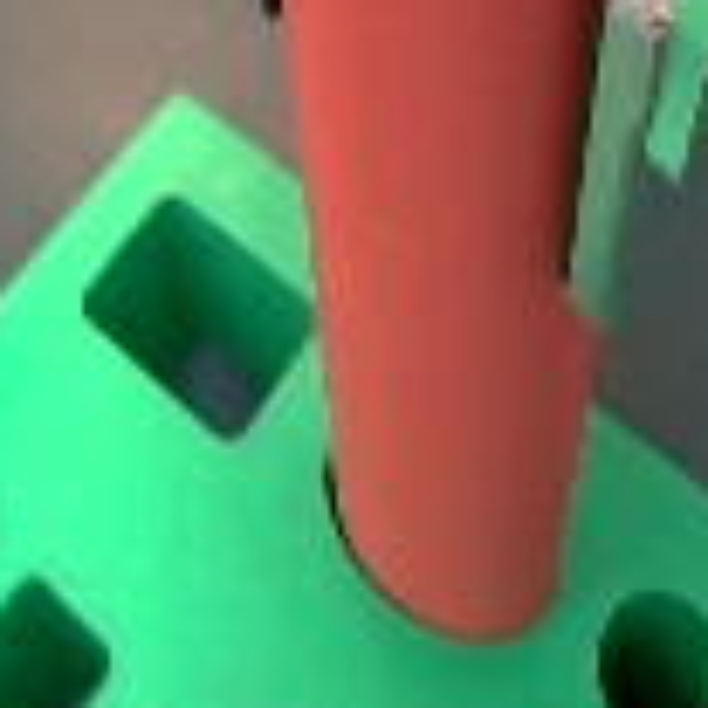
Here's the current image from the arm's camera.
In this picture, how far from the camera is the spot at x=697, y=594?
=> 232 millimetres.
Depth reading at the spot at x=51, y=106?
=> 365 millimetres.
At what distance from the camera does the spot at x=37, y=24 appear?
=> 381 millimetres.
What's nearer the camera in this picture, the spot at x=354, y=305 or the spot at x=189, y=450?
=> The spot at x=354, y=305.
